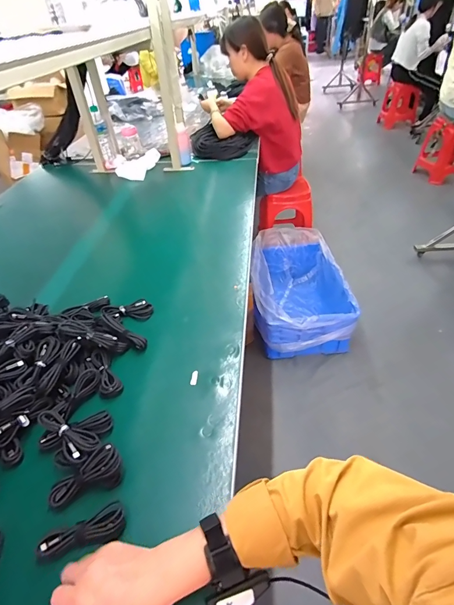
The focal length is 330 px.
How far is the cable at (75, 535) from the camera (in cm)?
42.4
